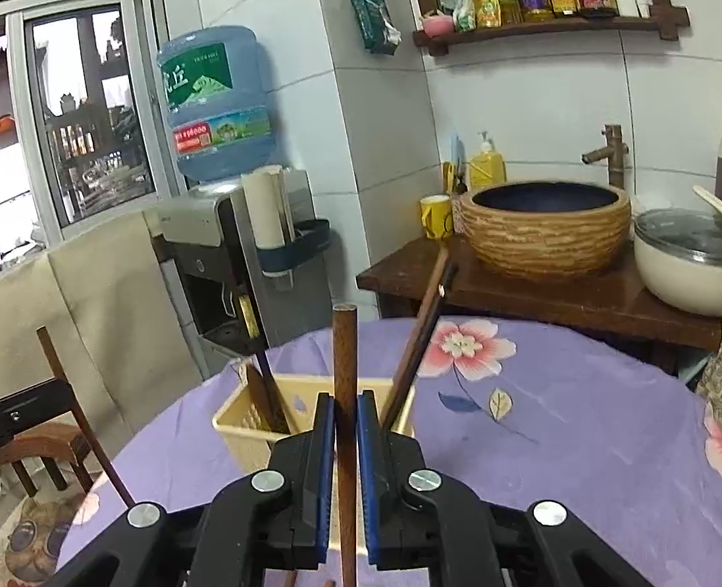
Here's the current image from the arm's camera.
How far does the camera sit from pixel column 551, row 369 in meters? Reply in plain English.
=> Roughly 0.495 m.
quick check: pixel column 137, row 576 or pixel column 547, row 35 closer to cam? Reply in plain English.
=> Pixel column 137, row 576 is closer to the camera.
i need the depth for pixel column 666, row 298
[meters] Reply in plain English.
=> It's about 0.551 m away.
